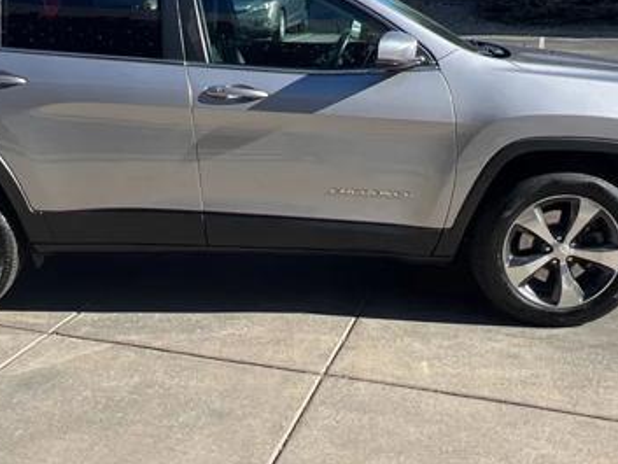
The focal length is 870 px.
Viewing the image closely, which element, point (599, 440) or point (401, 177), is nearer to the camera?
point (599, 440)

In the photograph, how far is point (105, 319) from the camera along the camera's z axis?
13.7 ft

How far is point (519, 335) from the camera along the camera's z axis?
403 cm

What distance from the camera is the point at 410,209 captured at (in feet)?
12.6

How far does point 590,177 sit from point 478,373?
101cm

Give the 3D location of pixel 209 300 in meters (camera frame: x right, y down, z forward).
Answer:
(-0.50, 0.34, 4.39)

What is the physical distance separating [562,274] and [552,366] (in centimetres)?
47

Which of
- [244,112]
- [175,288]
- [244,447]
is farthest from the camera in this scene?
[175,288]

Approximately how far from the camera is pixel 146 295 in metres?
4.47

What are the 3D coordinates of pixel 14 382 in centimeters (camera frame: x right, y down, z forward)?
(-121, 62, 361)

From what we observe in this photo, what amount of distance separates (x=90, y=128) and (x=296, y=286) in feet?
4.57

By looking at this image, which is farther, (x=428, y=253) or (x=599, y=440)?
(x=428, y=253)

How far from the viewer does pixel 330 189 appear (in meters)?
3.84

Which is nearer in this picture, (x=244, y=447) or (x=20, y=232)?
(x=244, y=447)

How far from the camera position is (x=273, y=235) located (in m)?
3.96

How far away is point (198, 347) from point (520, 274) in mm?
1480

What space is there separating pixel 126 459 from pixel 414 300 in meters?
1.83

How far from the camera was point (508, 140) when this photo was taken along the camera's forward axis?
3747 mm

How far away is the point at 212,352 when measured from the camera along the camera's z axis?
383cm

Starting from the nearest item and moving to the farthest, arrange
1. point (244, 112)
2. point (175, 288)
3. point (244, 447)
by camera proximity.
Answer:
point (244, 447)
point (244, 112)
point (175, 288)

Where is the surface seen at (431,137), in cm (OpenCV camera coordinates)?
(53, -41, 374)

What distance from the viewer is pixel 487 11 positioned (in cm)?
2286

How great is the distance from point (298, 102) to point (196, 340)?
1.16m
